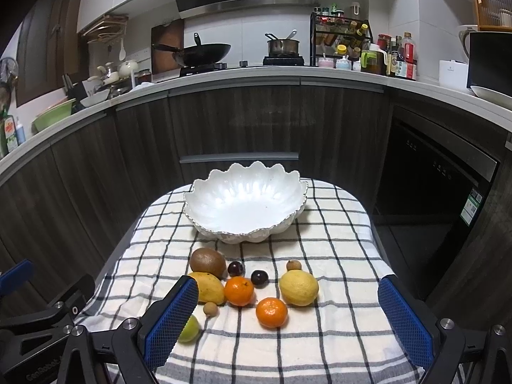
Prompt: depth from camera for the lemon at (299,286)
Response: 304 mm

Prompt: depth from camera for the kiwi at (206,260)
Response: 345 mm

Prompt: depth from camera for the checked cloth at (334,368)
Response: 238 mm

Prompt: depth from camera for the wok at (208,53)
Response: 838 mm

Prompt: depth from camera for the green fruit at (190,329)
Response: 254 mm

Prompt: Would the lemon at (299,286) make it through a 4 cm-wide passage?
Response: no

